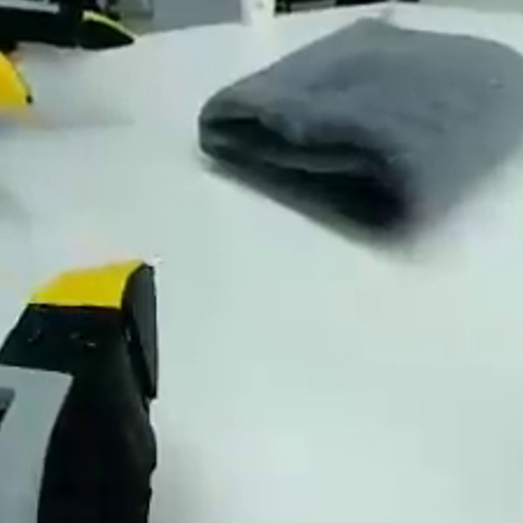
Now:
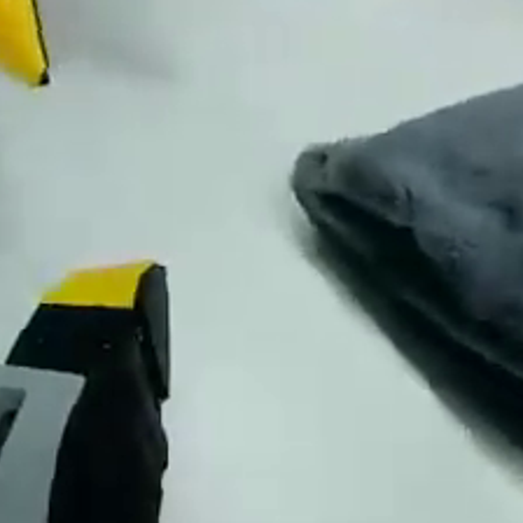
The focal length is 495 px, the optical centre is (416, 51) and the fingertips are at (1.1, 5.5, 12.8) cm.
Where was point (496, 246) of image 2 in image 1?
[306, 103]
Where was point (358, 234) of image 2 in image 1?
[231, 138]
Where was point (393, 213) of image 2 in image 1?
[245, 113]
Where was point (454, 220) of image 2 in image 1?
[281, 102]
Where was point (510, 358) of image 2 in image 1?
[331, 162]
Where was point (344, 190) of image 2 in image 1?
[216, 114]
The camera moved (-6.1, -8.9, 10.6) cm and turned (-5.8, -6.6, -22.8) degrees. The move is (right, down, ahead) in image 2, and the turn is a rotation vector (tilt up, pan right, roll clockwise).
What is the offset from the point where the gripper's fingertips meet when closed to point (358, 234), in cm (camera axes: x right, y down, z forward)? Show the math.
Match in image 1: (231, 138)
Lens distortion: significant, but it mostly cancels in the depth
Without the rotation = (231, 138) rotated by (5.8, 6.6, 22.8) degrees = (284, 22)
Disparity in y = 22 − 234 = -212 px
Pixels from centre = 22 − 51 = -29 px
Depth = (focal length × move down − pixels from centre × move ahead) / disparity = (495 × (-8.9) − (-29) × 10.6) / (-212) = (-4405.5 − (-307.4)) / (-212) = -4098.1 / (-212) = 19.3 cm
Right of the camera ≈ -2.4 cm
Down from the camera ≈ 7.6 cm
Offset = (right, down, depth) − fingertips = (-2.4, 7.6, 19.3) − (1.1, 5.5, 12.8) = (-3.5, 2.1, 6.5) cm
Between the fingers? no
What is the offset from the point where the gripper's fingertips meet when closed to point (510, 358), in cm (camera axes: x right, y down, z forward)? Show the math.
Match in image 1: (331, 162)
Lens distortion: too large to triangulate
Estimated depth ≈ 14.1 cm
Right of the camera ≈ 3.1 cm
Down from the camera ≈ 10.3 cm
Offset = (right, down, depth) − fingertips = (3.1, 10.3, 14.1) − (1.1, 5.5, 12.8) = (2.0, 4.8, 1.3) cm
Between the fingers? no
